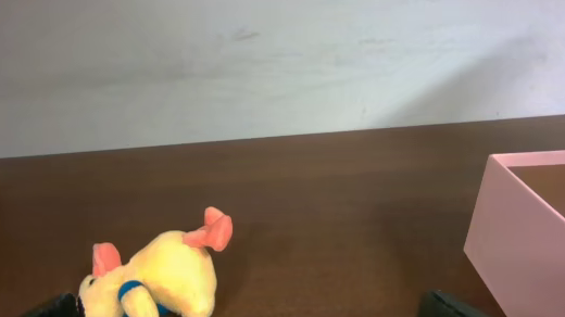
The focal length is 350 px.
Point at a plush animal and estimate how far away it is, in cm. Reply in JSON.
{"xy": [165, 282], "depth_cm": 28.3}
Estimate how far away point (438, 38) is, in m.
0.53
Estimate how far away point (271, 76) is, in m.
0.57
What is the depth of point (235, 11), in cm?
52.4
